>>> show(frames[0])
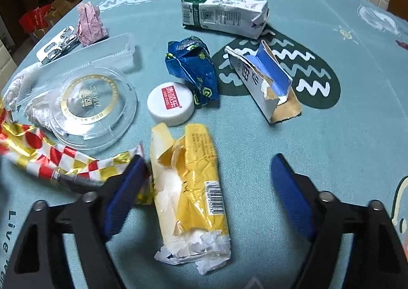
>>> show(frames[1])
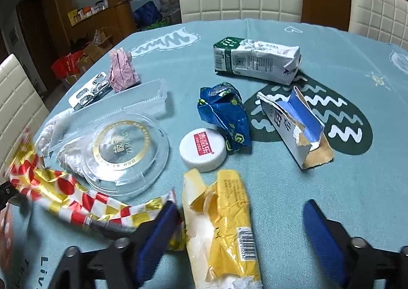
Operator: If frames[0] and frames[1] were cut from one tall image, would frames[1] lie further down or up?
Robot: up
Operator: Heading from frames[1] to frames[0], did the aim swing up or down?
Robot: down
